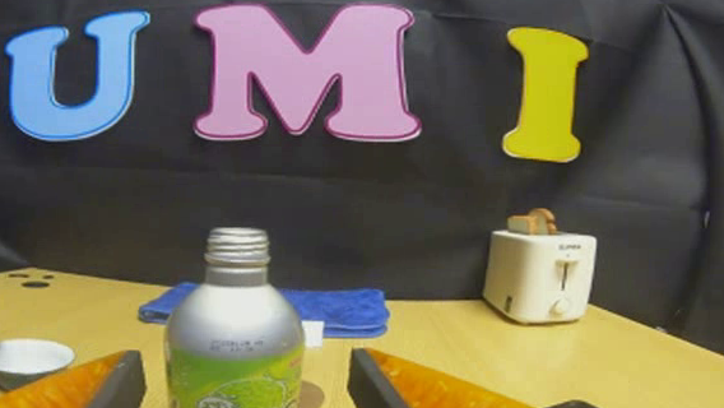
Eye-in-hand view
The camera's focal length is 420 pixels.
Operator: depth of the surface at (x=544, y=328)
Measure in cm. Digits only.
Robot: 54.1
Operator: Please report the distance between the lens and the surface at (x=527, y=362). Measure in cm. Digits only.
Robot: 41.9
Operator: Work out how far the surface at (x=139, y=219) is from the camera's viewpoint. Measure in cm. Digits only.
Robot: 66.3
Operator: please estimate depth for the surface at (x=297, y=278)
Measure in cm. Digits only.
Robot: 69.1
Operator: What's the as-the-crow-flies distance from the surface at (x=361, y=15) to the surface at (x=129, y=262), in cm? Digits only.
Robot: 64.4
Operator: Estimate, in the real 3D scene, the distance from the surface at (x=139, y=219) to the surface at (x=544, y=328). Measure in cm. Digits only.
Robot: 69.3
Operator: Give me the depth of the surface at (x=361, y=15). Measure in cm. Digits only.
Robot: 64.1
